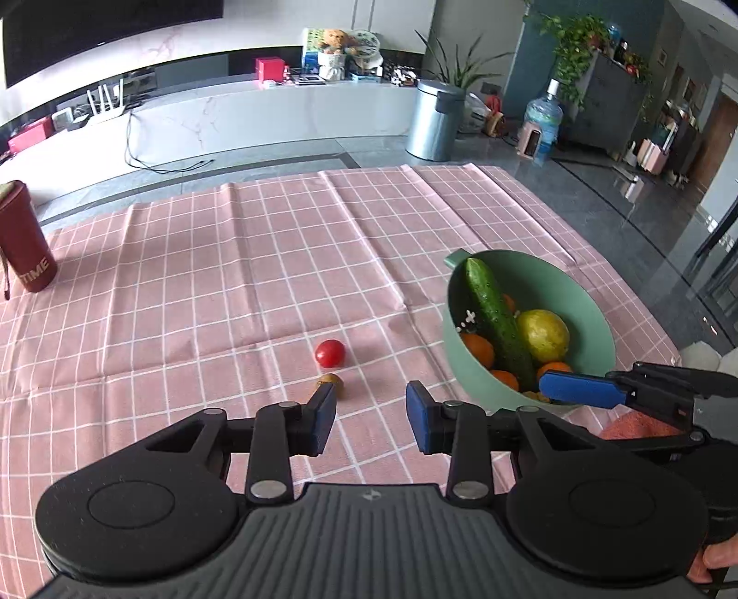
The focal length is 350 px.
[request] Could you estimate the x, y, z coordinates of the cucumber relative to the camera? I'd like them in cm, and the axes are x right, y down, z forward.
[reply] [14.3, 5.1, 32.2]
